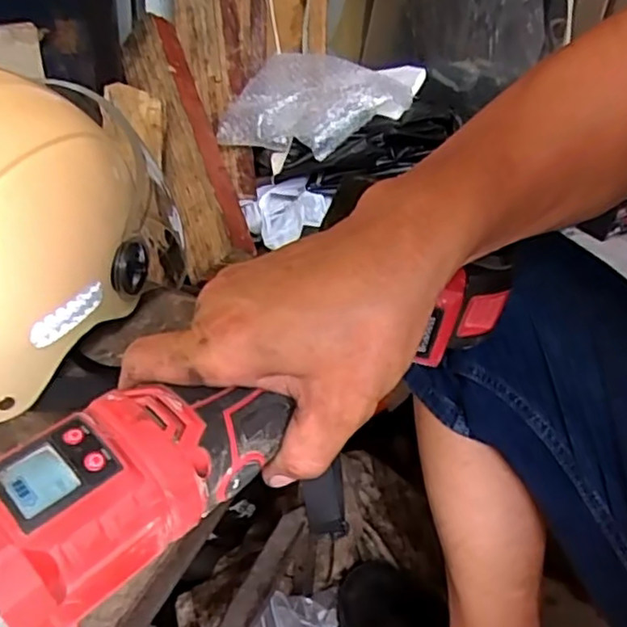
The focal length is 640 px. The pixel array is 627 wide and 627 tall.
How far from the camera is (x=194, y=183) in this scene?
95.0 centimetres

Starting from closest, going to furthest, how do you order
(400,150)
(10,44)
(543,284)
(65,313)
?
(65,313), (543,284), (10,44), (400,150)

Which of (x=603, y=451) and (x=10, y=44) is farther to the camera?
(x=10, y=44)

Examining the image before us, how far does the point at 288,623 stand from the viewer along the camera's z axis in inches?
25.12

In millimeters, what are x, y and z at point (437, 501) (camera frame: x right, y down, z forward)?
(95, 144, 493)

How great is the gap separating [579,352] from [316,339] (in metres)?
0.245

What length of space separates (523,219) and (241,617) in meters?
0.381

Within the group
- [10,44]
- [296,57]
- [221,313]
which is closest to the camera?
[221,313]

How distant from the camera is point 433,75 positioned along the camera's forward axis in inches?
44.46

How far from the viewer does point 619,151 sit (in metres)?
0.321

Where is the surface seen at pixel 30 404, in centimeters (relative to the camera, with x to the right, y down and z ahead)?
(-17.1, 5.5, 38.7)

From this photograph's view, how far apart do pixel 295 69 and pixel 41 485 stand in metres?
0.980

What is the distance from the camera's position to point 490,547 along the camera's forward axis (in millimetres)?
480

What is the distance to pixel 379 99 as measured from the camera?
0.972 metres

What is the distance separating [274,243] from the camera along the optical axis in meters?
0.999

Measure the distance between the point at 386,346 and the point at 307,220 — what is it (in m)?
0.739

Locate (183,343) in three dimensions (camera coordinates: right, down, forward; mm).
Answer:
(-56, 13, 275)

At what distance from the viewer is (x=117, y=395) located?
268 millimetres

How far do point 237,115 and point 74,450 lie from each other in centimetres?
84.6

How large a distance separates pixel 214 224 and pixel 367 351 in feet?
2.249

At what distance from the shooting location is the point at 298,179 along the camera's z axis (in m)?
1.017

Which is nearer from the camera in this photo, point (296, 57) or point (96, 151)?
point (96, 151)
